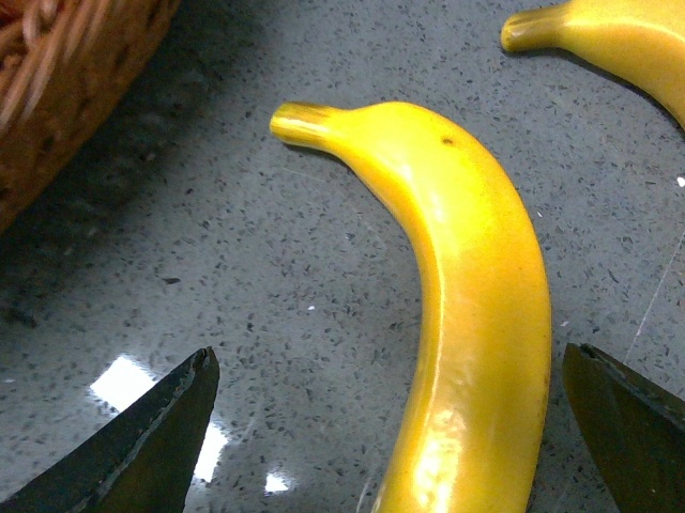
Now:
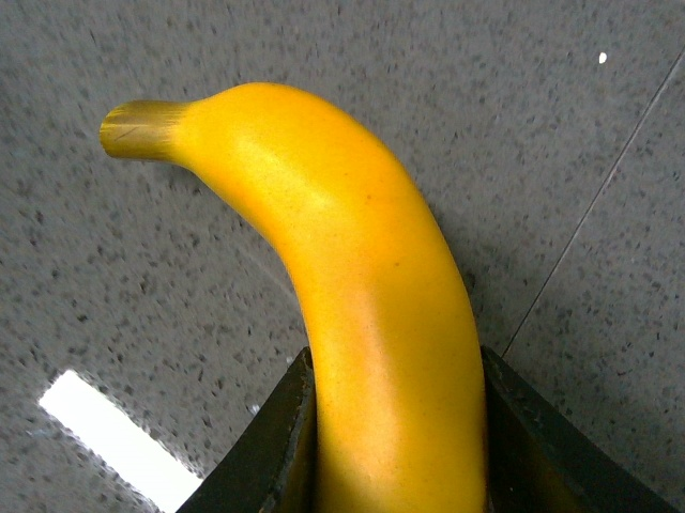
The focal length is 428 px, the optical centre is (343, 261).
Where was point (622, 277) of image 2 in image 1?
out of view
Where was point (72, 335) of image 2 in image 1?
[465, 89]
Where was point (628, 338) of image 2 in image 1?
out of view
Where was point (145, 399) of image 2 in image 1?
[525, 122]
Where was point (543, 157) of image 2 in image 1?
out of view
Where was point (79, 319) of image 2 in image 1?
[467, 80]
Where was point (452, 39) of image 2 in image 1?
out of view
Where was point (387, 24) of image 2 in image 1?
out of view
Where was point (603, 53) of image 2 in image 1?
out of view
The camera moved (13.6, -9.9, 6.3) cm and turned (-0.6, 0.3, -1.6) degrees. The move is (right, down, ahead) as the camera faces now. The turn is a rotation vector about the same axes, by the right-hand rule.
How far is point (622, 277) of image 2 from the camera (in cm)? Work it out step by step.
Same point in image 1: out of view, so can't triangulate
Depth by eye ~ 13.8 cm
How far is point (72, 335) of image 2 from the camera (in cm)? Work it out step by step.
Same point in image 1: (465, 89)
Lens distortion: small
Corrected for the turn = (465, 89) rotated by (0.6, -0.3, 1.6) degrees = (468, 87)
Parallax in x = 468 - 72 = 396 px
Pixels from centre = 468 - 343 = 125 px
Depth = (focal length * move right - pixels from centre * move ahead) / parallax = (428 * 13.6 - 125 * 6.3) / 396 = (5820.8 - 787.5) / 396 = 5033.3 / 396 = 12.7 cm
